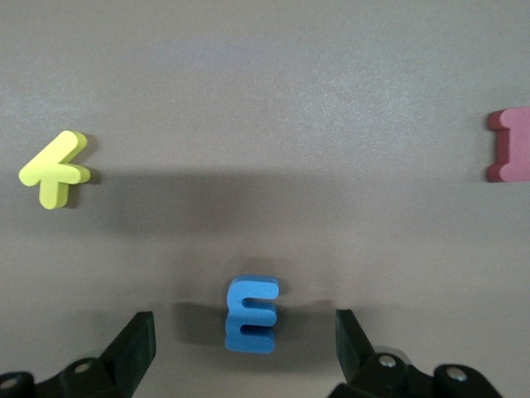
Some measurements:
| tool-frame move to the blue letter near (x=251, y=315) | 0.3 cm to the right, then 0.8 cm up, then 1.4 cm back |
